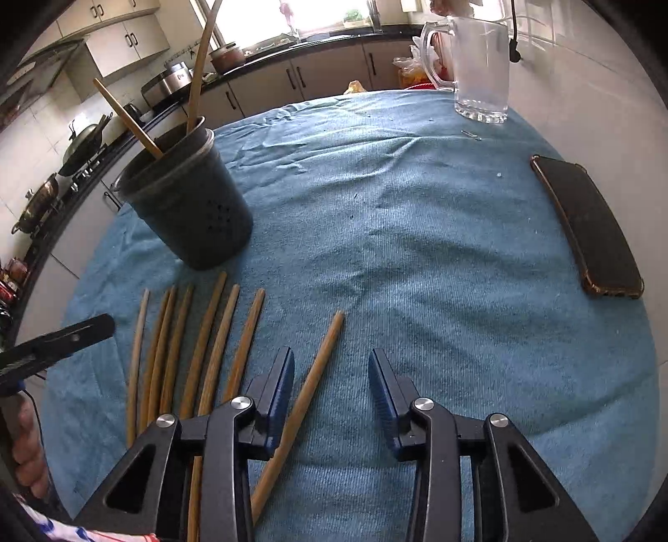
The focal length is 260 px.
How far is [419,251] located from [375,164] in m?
0.109

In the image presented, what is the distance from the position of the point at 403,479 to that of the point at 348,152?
0.271 metres

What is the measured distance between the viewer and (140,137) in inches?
5.31

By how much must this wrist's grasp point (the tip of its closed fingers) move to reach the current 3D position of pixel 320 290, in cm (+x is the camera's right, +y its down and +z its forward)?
(-0.7, -3.5, 2.9)

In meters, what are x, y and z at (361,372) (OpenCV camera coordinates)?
(0.016, 0.044, 0.127)

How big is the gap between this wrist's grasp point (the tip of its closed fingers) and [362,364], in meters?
0.016

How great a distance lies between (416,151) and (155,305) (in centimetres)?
28.3

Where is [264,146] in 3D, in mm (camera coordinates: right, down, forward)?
(-86, -187, 294)

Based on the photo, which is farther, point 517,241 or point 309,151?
point 309,151

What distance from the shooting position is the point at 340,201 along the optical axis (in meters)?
0.199

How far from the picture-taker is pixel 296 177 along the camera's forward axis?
0.232 m

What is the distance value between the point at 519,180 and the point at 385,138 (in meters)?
0.147

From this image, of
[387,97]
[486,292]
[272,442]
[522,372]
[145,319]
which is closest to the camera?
[272,442]

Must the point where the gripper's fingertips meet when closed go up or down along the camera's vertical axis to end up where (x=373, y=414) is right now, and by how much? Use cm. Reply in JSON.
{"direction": "down", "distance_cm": 2.5}

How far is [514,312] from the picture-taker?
12.0cm

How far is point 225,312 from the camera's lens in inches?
6.37

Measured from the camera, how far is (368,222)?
17.9 cm

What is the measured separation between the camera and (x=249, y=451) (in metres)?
0.067

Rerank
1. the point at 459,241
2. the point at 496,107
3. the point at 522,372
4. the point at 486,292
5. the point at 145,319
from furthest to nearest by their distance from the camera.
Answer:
the point at 496,107
the point at 145,319
the point at 459,241
the point at 486,292
the point at 522,372

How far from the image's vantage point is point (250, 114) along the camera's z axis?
1174 millimetres

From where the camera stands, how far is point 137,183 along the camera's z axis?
0.370 feet

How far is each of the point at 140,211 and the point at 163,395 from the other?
12.7 centimetres

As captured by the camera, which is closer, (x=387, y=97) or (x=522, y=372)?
(x=522, y=372)

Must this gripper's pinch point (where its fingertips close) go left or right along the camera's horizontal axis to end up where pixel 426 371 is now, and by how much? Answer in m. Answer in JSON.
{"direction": "right", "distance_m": 0.048}

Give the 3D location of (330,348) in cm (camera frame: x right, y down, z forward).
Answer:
(0.0, 3.2, 13.5)

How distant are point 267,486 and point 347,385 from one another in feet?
0.232

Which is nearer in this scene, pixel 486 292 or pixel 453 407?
pixel 453 407
